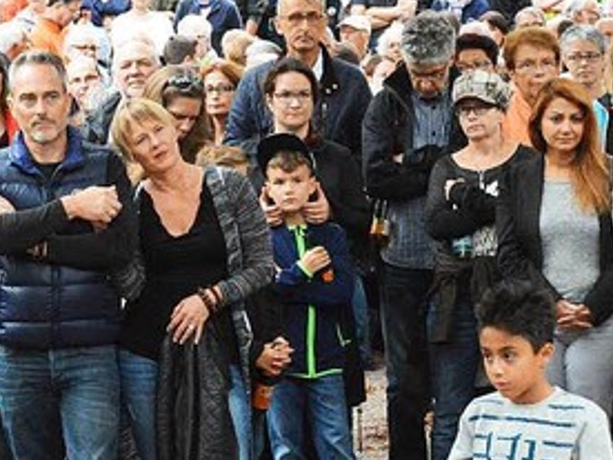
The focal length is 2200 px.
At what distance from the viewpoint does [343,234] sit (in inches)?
357

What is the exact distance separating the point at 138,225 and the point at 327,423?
162 cm

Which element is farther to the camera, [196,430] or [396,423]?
[396,423]

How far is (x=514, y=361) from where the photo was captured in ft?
20.6

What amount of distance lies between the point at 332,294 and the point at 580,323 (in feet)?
3.40

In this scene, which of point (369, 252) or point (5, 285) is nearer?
point (5, 285)

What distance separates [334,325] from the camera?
8.95m

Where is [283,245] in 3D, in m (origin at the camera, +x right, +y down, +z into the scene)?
(-0.09, 0.06, 8.85)

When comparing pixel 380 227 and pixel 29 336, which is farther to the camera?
pixel 380 227

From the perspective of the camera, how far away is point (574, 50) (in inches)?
409

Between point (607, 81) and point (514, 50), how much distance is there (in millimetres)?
667

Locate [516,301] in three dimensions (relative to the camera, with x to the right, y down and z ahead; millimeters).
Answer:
(601, 203, 6308)

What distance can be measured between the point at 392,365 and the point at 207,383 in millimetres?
1945

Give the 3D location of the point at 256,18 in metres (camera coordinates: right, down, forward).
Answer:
(-0.37, -1.58, 16.48)

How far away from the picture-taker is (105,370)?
7.63m

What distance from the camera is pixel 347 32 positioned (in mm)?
14121

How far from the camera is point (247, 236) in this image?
7.87 metres

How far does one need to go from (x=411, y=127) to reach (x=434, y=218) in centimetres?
84

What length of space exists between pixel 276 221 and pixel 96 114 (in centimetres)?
202

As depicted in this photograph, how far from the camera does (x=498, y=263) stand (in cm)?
875

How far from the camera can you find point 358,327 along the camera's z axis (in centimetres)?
914
